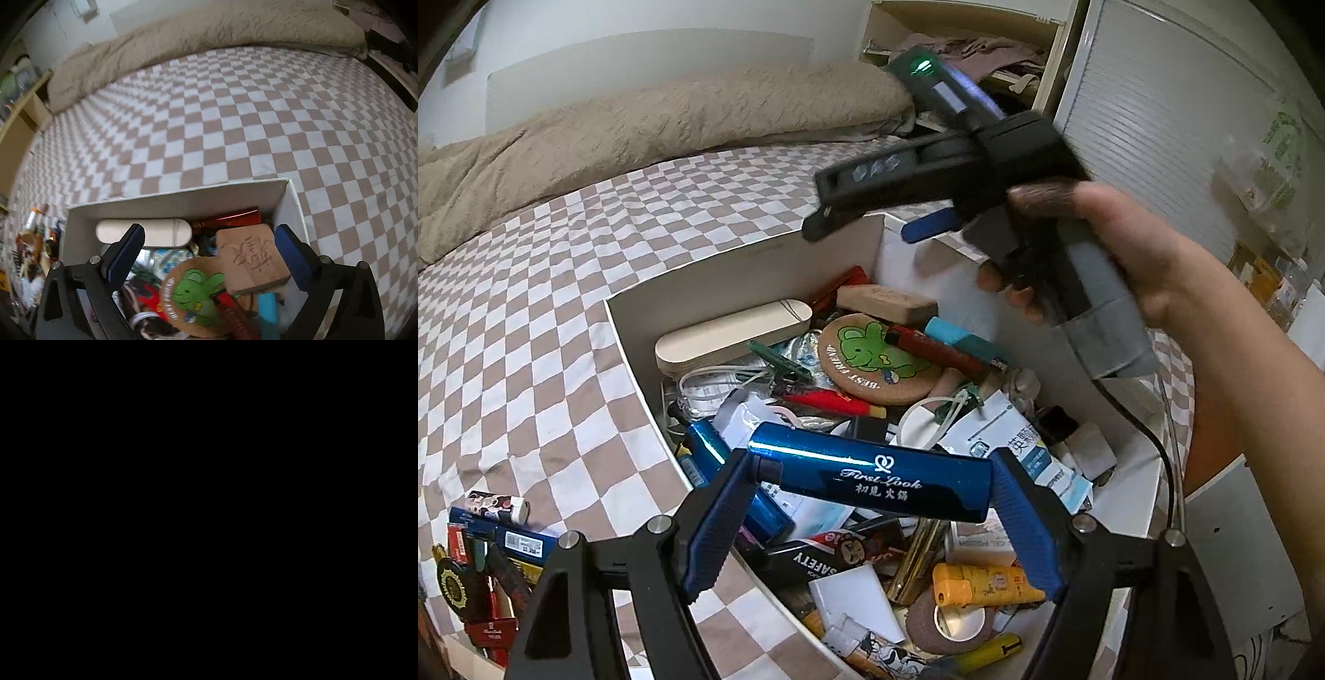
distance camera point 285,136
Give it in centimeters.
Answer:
27.4 centimetres or so.
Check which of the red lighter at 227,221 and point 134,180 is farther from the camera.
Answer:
I'd go with point 134,180.
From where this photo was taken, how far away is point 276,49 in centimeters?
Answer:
That's 50.1 centimetres.
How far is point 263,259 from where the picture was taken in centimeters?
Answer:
The camera is 13.4 centimetres from point 263,259.
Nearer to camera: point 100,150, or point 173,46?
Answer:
Point 100,150, it seems.
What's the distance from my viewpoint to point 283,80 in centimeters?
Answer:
Looks like 36.9 centimetres.
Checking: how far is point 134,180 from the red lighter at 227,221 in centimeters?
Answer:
approx 21.0 centimetres
